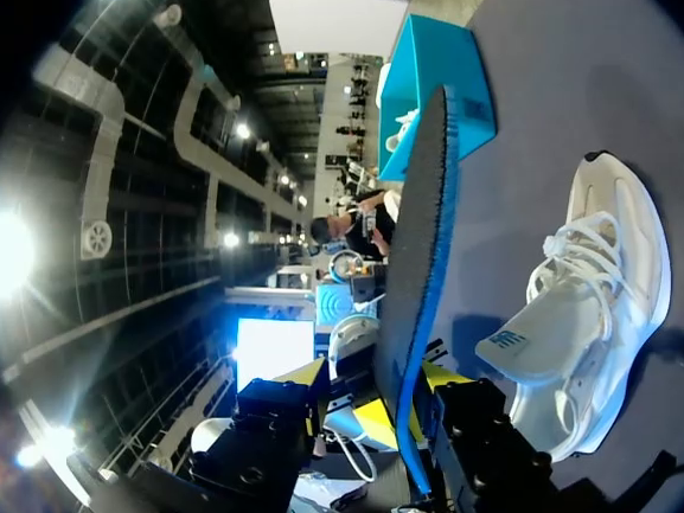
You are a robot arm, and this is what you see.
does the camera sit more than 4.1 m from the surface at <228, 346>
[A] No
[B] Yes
[B]
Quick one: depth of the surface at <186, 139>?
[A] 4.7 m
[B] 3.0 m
[A]
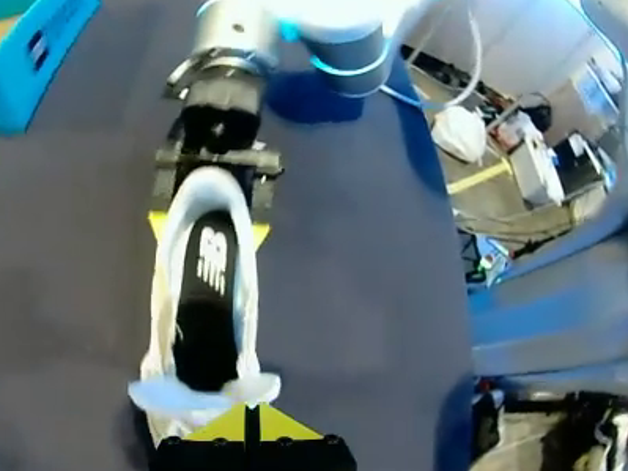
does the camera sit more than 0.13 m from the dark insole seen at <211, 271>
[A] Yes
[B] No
[A]
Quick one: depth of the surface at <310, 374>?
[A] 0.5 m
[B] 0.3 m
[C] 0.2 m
[B]
